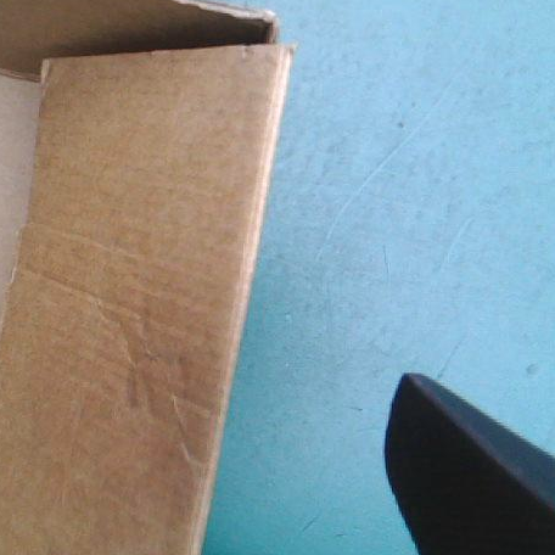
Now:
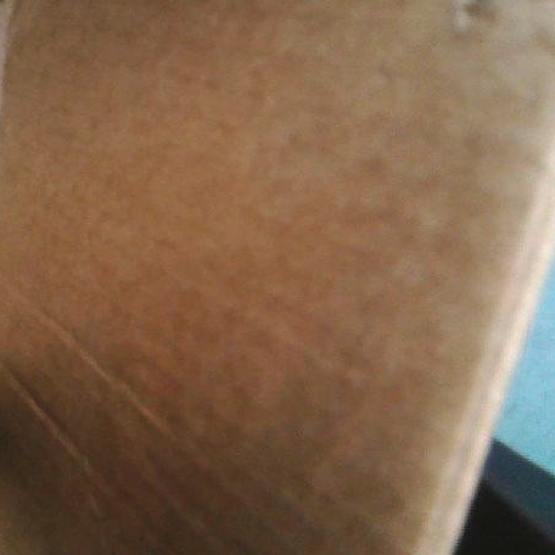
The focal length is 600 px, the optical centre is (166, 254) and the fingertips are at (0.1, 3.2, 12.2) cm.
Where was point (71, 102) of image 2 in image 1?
[84, 115]
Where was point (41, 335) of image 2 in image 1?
[68, 245]
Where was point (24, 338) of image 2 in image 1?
[56, 252]
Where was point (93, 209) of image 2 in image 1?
[98, 166]
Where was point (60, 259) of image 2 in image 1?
[79, 199]
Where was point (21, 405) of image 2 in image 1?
[55, 291]
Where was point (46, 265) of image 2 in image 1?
[70, 205]
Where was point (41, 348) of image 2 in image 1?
[68, 253]
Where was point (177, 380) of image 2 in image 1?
[146, 232]
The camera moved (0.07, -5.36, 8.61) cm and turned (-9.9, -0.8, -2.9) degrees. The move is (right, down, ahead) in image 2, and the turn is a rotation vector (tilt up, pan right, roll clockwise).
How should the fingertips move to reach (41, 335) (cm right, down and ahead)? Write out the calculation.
Match in image 1: (68, 245)
Lens distortion: small
Without the rotation = (68, 245) rotated by (9.9, 0.8, 2.9) degrees = (78, 135)
Shift in y = 135 − 335 = -200 px
Pixels from centre = 135 − 254 = -119 px
Depth = (focal length × move down − pixels from centre × move ahead) / shift = (600 × (-5.36) − (-119) × 8.61) / (-200) = (-3216 − (-1024.59)) / (-200) = -2191.41 / (-200) = 11.0 cm
Right of the camera = (x − centre x) × depth / focal length = (41 − 166) × 11.0 / 600 = -2.3 cm
Down from the camera = (y − centre y) × depth / focal length = (335 − 254) × 11.0 / 600 = 1.5 cm
From the fingertips = (right, down, depth) − fingertips = (-2.3, 1.5, 11.0) − (0.1, 3.2, 12.2) = (-2.4, -1.7, -1.2) cm
Between the fingers? no
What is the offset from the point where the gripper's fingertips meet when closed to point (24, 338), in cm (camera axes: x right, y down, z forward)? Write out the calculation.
Match in image 1: (56, 252)
Lens distortion: small
Without the rotation = (56, 252) rotated by (9.9, 0.8, 2.9) degrees = (66, 142)
Shift in y = 142 − 338 = -196 px
Pixels from centre = 142 − 254 = -112 px
Depth = (focal length × move down − pixels from centre × move ahead) / shift = (600 × (-5.36) − (-112) × 8.61) / (-196) = (-3216 − (-964.32)) / (-196) = -2251.68 / (-196) = 11.5 cm
Right of the camera = (x − centre x) × depth / focal length = (24 − 166) × 11.5 / 600 = -2.7 cm
Down from the camera = (y − centre y) × depth / focal length = (338 − 254) × 11.5 / 600 = 1.6 cm
From the fingertips = (right, down, depth) − fingertips = (-2.7, 1.6, 11.5) − (0.1, 3.2, 12.2) = (-2.8, -1.6, -0.7) cm
Between the fingers? maybe
